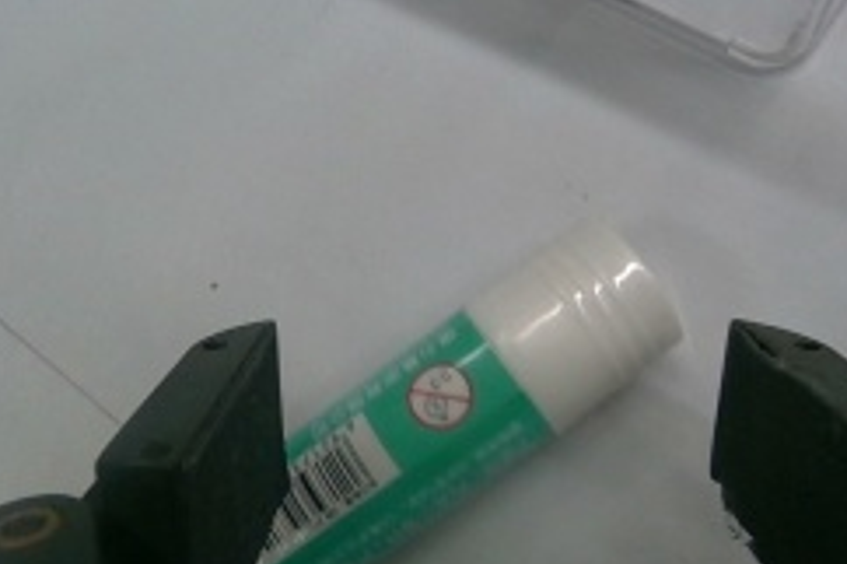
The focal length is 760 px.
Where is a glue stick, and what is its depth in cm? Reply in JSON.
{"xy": [544, 345], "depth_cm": 11.4}
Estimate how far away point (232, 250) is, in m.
0.157
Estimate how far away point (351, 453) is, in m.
0.115
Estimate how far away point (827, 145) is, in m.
0.135
